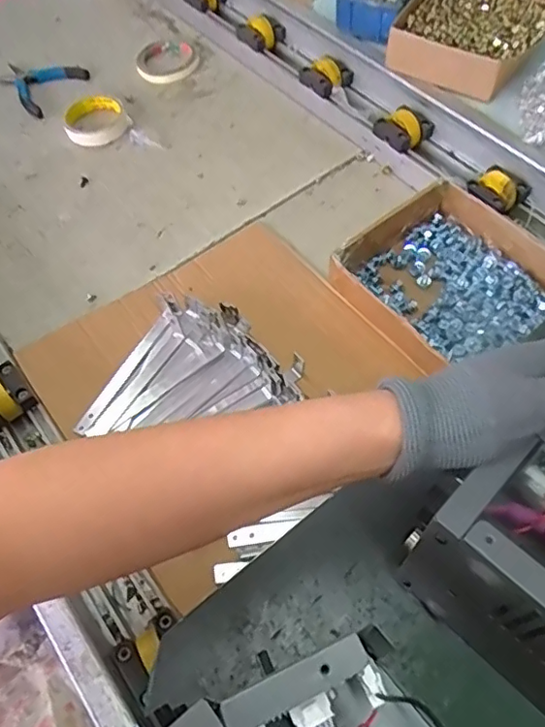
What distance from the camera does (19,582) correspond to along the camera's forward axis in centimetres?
28.1

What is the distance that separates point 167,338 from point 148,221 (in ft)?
0.602

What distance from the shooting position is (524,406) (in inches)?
10.96

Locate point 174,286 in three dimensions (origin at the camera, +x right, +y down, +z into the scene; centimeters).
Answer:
(-11.1, -8.7, 64.6)

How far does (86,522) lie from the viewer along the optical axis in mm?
278

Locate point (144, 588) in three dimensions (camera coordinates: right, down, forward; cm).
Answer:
(-10.4, 18.4, 47.0)

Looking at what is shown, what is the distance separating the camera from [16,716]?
48.0cm

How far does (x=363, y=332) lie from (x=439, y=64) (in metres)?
0.331

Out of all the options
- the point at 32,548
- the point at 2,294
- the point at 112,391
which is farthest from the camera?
the point at 2,294

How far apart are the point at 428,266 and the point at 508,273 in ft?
0.279

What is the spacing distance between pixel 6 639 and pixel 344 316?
57.3 centimetres

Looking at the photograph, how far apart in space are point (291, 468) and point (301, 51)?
0.717 metres

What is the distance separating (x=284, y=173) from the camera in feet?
2.474

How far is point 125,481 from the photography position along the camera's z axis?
282mm

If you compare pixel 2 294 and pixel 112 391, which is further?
pixel 2 294

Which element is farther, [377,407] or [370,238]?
[370,238]

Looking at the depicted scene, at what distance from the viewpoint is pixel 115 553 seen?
291 millimetres

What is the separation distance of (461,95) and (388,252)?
0.208m

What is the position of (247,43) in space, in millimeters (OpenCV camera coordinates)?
(-36, -470, 845)

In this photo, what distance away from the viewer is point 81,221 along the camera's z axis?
71.3 centimetres

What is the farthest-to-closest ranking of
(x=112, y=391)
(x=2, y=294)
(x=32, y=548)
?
(x=2, y=294), (x=112, y=391), (x=32, y=548)

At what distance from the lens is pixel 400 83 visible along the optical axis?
71.9 cm

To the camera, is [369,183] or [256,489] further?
[369,183]
